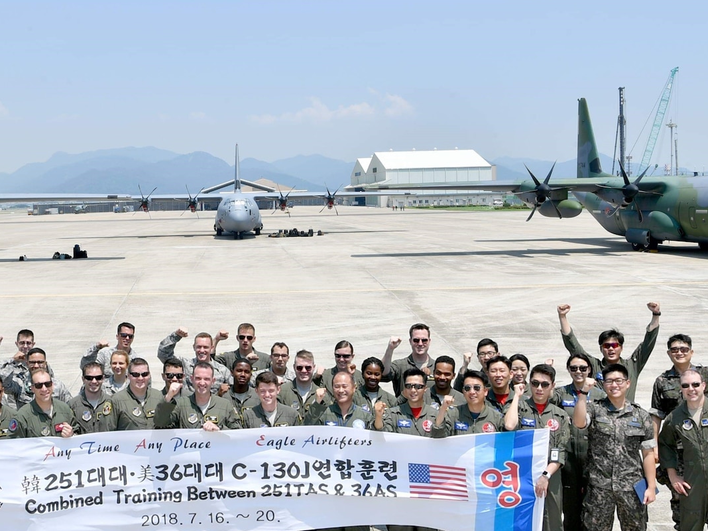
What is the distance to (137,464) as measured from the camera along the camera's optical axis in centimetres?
703

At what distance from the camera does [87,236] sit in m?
60.2

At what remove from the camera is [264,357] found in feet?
34.1

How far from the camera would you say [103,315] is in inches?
821

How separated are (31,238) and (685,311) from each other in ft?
168

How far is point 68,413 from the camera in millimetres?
7061

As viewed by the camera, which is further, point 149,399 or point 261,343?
point 261,343

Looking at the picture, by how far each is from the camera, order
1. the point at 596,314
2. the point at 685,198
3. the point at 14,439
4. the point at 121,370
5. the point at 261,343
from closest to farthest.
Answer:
1. the point at 14,439
2. the point at 121,370
3. the point at 261,343
4. the point at 596,314
5. the point at 685,198

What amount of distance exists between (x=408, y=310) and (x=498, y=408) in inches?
550

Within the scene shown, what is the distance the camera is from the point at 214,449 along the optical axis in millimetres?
7131

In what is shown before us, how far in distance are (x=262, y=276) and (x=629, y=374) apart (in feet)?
73.7

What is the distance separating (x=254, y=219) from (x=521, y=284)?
28.1 metres

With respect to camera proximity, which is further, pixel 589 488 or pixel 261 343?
pixel 261 343

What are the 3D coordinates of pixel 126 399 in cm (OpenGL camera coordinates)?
(-210, -124, -752)

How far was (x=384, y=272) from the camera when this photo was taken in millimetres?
30958

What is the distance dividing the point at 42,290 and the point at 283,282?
796 centimetres

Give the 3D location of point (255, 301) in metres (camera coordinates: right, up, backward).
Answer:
(-2.79, -1.03, -23.31)

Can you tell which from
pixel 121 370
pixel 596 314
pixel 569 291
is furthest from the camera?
pixel 569 291

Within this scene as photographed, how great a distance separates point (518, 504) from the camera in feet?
23.5

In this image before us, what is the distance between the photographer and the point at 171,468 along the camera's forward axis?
7.07 m

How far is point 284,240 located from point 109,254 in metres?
13.6

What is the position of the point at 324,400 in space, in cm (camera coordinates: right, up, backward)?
(-29, -126, -786)

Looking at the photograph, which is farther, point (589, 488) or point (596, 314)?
point (596, 314)
